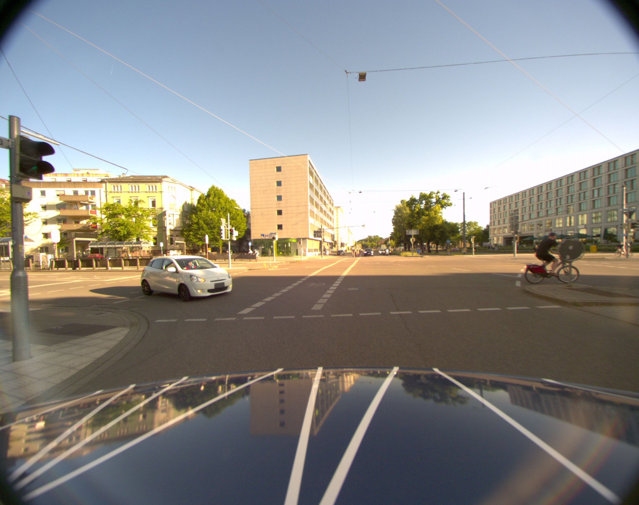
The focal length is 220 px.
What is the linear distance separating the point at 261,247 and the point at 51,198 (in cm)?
4156

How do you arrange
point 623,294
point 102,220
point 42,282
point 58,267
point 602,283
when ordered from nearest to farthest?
point 623,294
point 602,283
point 42,282
point 58,267
point 102,220

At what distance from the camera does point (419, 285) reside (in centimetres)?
940

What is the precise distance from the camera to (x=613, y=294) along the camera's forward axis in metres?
6.42

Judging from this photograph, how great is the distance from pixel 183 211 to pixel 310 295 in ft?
169

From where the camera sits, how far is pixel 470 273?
12.7 meters

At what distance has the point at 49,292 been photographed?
10314mm

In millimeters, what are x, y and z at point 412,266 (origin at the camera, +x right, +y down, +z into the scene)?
(7448, 900, 18138)

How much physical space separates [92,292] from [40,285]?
5651 millimetres

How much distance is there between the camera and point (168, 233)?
44.8m

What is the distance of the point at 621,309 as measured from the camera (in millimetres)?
4998

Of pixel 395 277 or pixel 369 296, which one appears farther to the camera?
pixel 395 277

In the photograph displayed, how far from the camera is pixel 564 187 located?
69.7 m

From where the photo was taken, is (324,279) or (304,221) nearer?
(324,279)

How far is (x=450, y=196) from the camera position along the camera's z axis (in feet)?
187

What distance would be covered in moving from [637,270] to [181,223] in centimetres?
5841

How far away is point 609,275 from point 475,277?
6522mm

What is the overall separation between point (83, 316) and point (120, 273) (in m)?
14.0

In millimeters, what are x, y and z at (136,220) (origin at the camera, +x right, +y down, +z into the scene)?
(-32982, -6128, 40209)

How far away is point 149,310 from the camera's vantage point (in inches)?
272

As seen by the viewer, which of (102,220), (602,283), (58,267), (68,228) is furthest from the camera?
(68,228)

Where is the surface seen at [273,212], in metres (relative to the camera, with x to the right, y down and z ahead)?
(-10.94, -9.75, 51.67)

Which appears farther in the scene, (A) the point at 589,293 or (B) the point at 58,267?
(B) the point at 58,267
